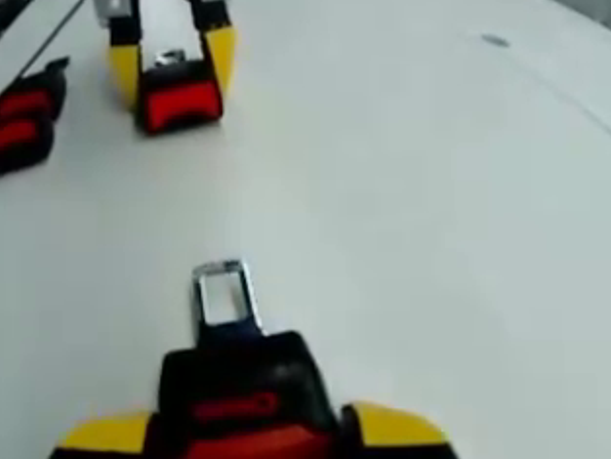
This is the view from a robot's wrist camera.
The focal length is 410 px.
How far does the spot at (360, 208) lie from the point of view of this shot? Report lengths in cm. Leave out the unit. -> 20.4
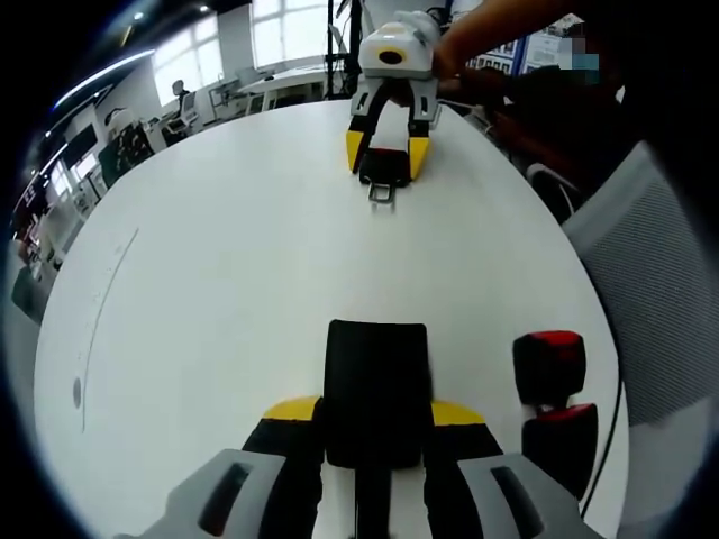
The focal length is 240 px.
How far does the spot at (237, 152) lie from the point of view of this shot? Report lengths in cm. Leave out the unit. -> 30.4
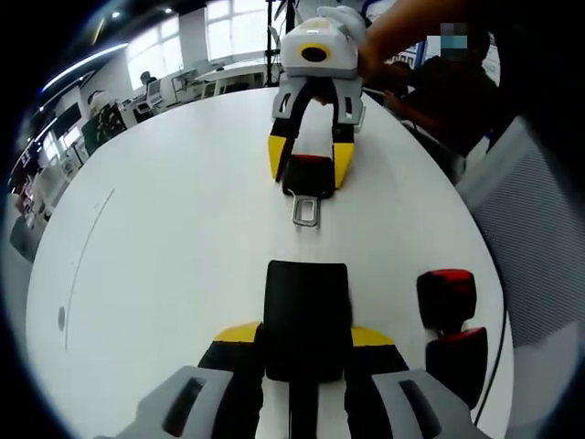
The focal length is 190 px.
How far does the spot at (454, 192) lie from the point of view of this shot? Report lengths in cm. Leave out the unit. -> 21.2
